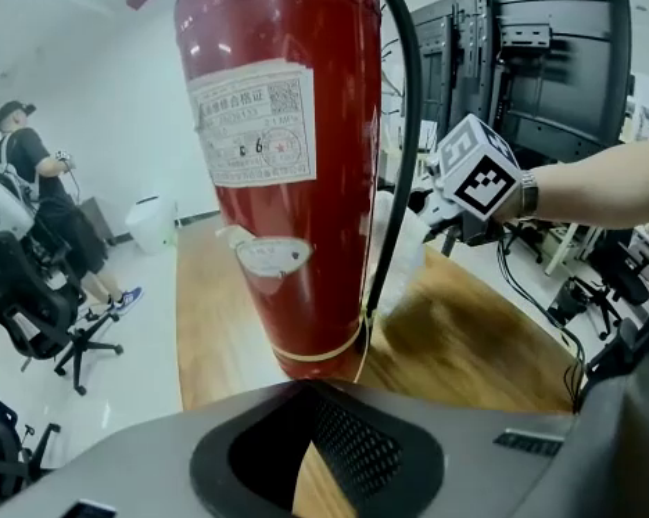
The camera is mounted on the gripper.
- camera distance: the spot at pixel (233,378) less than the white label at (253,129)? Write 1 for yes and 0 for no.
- 0
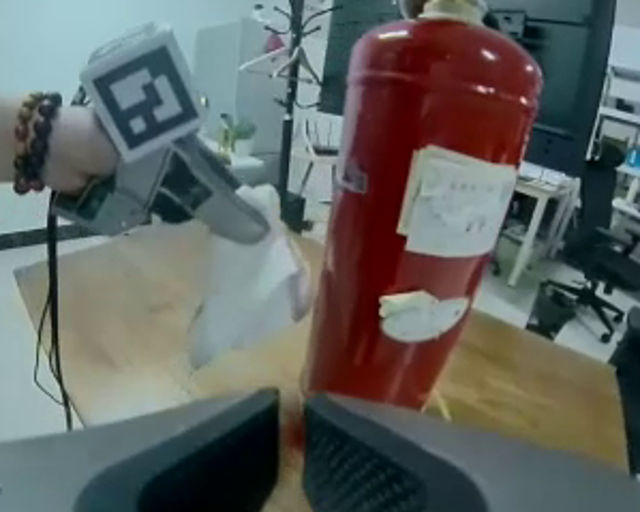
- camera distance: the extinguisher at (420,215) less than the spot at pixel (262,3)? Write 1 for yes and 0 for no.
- 1
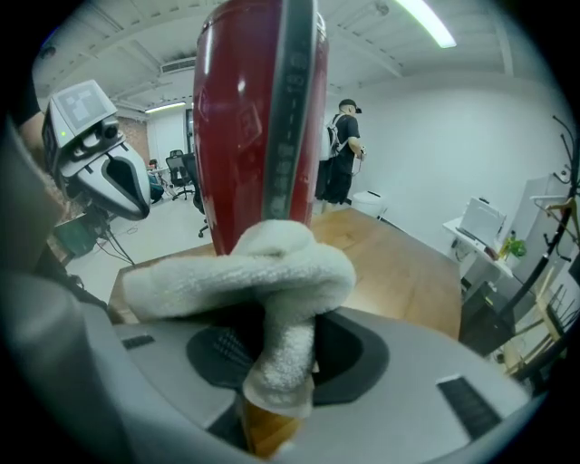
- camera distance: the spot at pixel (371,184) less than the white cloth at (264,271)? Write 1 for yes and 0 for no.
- 0
